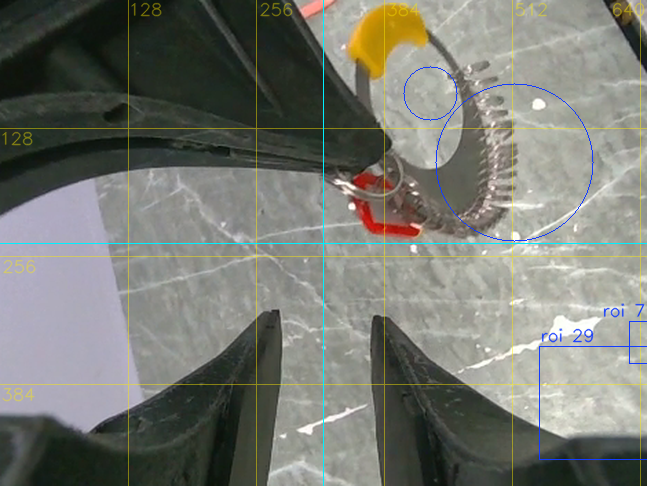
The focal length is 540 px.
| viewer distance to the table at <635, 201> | 15.0 inches. |
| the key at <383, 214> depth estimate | 7.2 inches. |
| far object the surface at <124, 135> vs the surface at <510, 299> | The surface at <510, 299>. |
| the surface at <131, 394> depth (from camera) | 30.4 inches. |
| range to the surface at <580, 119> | 16.1 inches. |
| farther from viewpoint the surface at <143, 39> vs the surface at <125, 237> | The surface at <125, 237>. |
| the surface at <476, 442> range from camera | 2.5 inches. |
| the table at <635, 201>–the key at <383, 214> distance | 11.2 inches. |
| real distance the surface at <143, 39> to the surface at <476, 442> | 5.3 inches. |
